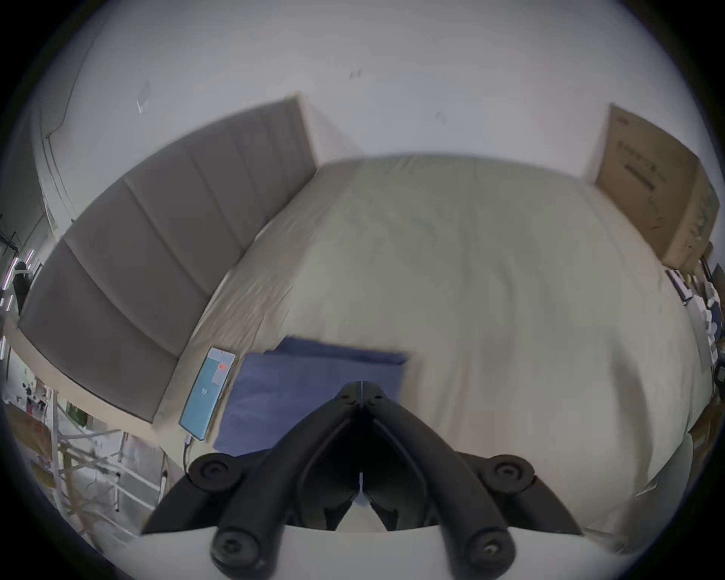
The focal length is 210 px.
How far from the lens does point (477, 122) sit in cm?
63.0

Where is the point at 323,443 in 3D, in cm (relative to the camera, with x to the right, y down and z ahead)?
(-1.4, 5.3, 6.2)

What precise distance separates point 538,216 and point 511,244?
0.197 meters

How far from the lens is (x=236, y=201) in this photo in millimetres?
478

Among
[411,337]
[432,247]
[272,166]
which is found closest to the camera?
[411,337]

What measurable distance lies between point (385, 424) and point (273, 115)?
0.869 m

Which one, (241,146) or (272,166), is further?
(272,166)

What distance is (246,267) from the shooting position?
1.593 feet

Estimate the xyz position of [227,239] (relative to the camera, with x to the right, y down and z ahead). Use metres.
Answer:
(-0.347, -0.133, 0.471)

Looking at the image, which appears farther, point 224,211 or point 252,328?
point 224,211

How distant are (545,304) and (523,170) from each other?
2.452 ft

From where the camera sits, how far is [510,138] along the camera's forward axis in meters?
0.629

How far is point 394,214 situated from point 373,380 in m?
0.400

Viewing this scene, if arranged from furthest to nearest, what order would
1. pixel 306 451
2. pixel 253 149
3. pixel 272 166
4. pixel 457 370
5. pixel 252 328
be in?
1. pixel 272 166
2. pixel 253 149
3. pixel 252 328
4. pixel 457 370
5. pixel 306 451

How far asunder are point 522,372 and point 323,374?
0.926 feet

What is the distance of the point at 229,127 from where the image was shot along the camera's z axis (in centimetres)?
38.6

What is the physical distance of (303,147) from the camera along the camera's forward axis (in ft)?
2.453

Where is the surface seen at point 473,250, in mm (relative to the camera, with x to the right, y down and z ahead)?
(223, -83, 394)

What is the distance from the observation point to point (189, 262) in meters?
0.367

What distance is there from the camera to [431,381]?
10.12 inches

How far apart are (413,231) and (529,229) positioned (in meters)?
0.306

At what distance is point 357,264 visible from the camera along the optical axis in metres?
0.418

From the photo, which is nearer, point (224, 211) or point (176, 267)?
point (176, 267)
